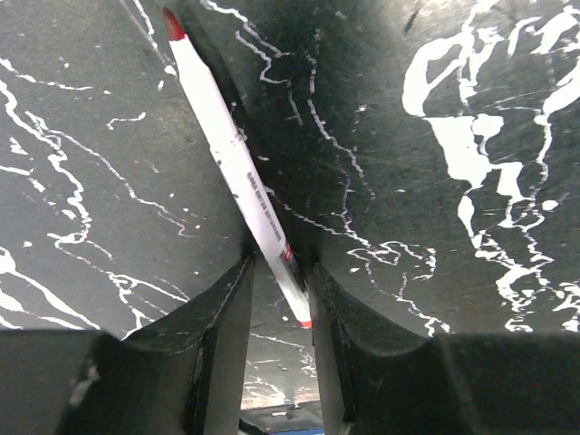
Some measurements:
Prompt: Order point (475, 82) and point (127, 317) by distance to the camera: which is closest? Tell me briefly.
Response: Point (475, 82), by the look of it.

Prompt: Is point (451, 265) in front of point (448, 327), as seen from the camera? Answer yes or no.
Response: yes

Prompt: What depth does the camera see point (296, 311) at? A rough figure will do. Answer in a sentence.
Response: The depth is 6 inches.

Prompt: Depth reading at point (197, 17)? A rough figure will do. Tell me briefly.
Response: Roughly 3 inches.

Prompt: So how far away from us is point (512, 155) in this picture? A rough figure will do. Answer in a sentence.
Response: I'd estimate 4 inches.

